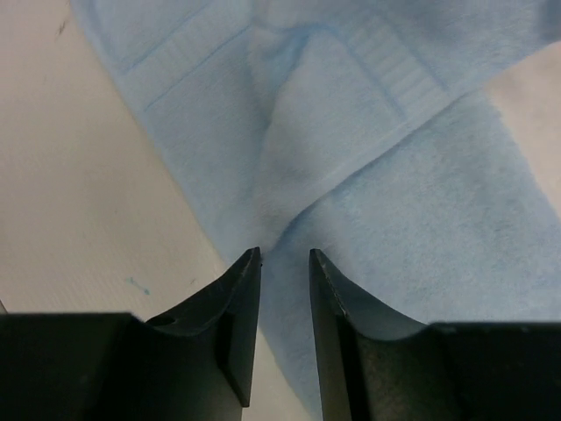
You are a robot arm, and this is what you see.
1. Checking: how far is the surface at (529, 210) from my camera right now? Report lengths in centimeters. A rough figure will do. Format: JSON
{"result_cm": 17}
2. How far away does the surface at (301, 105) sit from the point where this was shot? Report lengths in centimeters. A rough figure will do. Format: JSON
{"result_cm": 16}
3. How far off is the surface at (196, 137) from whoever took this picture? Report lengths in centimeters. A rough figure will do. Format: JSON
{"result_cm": 18}
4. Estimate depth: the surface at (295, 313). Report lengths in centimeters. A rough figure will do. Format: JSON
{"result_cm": 18}
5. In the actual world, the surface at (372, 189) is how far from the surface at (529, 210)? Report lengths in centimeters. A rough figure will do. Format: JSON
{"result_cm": 8}
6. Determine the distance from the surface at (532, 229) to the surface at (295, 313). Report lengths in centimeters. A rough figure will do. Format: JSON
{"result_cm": 13}
